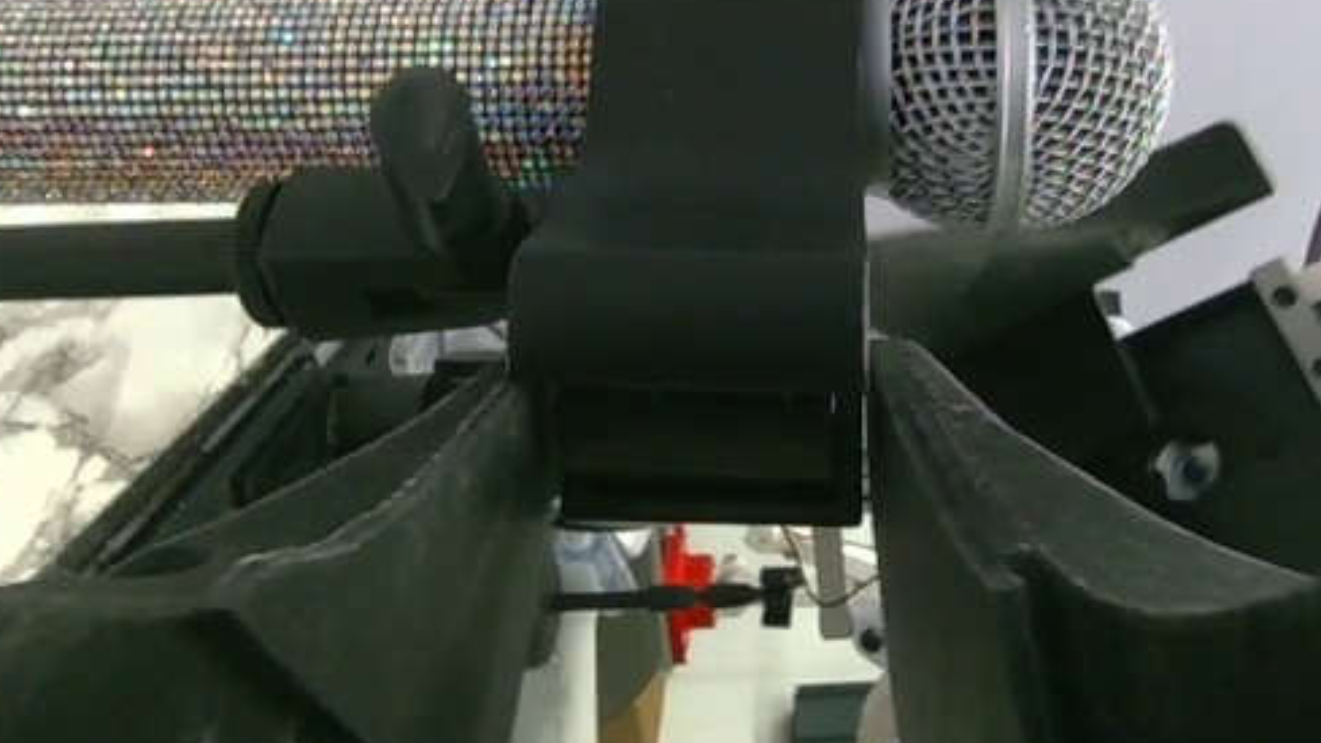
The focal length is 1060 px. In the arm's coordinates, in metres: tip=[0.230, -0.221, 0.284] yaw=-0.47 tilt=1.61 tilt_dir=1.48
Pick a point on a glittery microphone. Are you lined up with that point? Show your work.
Glittery microphone: at (1003, 112)
Going straight down, the gripper lands: left of the image
Error right in the image ~ -0.027 m, after correcting for the viewing angle (in raw pixels, the point is right of the landing spot)
Error up in the image ~ 0.016 m
Image right, in the arm's axes = (cos(yaw), sin(yaw)) = (cos(-0.47), sin(-0.47)) = (0.892, -0.453)
Image up, in the arm's axes = (-sin(yaw), cos(yaw)) = (0.453, 0.892)
Move = error right * image right + error up * image up = -0.027 * (0.892, -0.453) + 0.016 * (0.453, 0.892) = (-0.017, 0.027) m
Goal = tip + move = (0.230, -0.221) + (-0.017, 0.027) = (0.213, -0.194) m
Distance to move = sqrt((-0.017)**2 + 0.027**2) = 0.032 m
Lined up (within 0.02 m)? 0.032 >= 0.02, so no
